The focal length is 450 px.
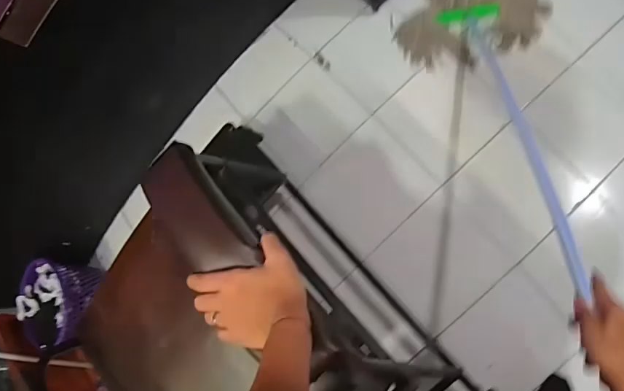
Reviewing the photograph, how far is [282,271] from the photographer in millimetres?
456

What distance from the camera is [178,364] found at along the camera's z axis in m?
0.721

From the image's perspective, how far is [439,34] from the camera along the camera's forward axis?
1267 millimetres

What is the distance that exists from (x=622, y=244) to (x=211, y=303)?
100.8cm

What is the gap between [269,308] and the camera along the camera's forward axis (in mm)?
438

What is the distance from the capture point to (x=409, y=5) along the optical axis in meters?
1.332

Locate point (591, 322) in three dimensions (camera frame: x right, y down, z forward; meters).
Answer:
(0.283, 0.124, 0.378)

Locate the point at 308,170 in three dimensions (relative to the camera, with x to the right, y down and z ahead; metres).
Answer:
(-0.012, -0.076, 1.372)

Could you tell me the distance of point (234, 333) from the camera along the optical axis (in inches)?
17.90

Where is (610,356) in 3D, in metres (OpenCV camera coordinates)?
(0.279, 0.147, 0.333)

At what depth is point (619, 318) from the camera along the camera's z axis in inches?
14.22

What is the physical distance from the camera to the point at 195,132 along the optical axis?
156.6 centimetres

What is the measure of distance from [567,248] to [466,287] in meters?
0.698

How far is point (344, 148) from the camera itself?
1347mm
